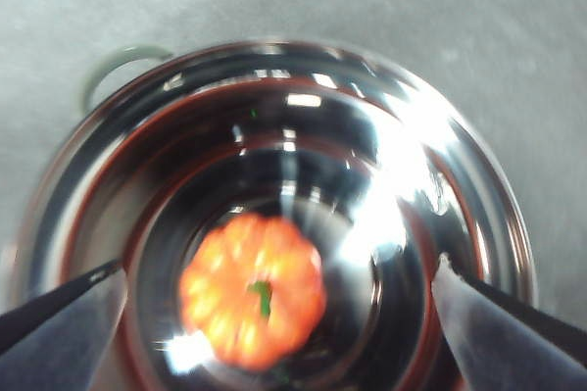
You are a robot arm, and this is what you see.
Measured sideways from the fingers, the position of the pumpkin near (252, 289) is 1.4 centimetres to the left.
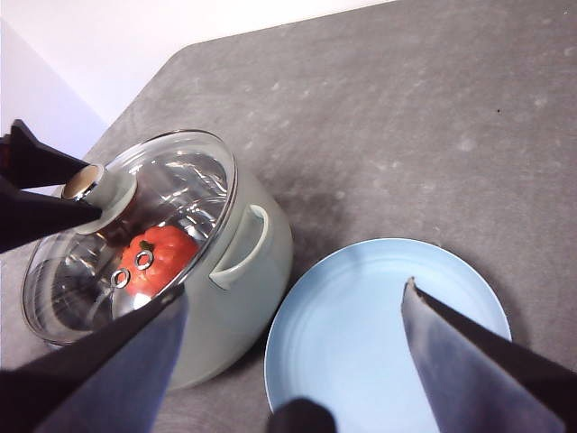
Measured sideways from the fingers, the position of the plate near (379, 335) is 7.3 centimetres to the right.
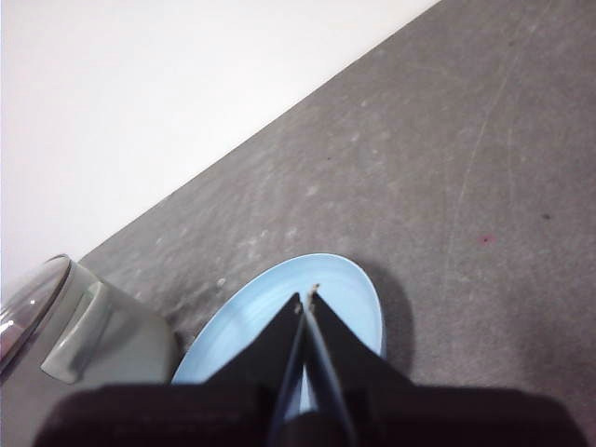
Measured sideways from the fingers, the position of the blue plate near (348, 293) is 3.2 centimetres to the right.
